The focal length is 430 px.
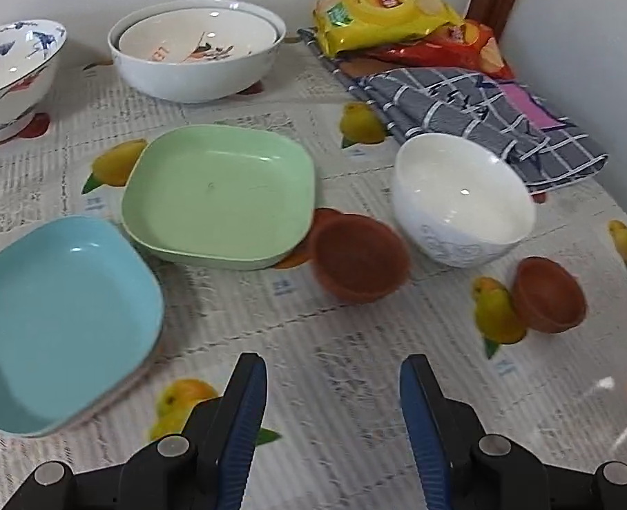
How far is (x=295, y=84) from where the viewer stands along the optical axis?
473mm

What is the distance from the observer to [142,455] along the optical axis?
7.4cm

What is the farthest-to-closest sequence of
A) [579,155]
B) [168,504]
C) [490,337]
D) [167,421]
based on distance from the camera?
[579,155] → [490,337] → [167,421] → [168,504]

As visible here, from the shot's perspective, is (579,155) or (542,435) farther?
(579,155)

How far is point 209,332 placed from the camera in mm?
269

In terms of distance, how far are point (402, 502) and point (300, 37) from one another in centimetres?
57.8

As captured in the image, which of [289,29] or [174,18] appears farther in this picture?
[289,29]

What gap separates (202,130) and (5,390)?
26.0 cm

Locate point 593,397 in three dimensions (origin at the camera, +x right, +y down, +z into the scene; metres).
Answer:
(0.226, 0.116, 0.277)

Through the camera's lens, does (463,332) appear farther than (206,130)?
No

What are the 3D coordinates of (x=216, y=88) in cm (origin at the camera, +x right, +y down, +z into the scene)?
(-9.5, -16.2, 38.4)

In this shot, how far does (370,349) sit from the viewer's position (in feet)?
0.92

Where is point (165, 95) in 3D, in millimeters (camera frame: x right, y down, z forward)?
(-147, -156, 381)

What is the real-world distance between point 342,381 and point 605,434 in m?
0.22

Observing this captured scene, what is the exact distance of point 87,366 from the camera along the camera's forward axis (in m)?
0.23

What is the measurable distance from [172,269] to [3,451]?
6.95 inches

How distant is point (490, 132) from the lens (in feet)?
1.16

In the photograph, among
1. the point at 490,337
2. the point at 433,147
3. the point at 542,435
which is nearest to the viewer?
the point at 542,435

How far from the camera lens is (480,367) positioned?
0.925 ft

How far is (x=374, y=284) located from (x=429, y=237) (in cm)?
5.3

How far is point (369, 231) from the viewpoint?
310mm

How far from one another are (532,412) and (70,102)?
1.746 ft

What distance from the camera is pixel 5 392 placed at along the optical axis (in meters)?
0.20
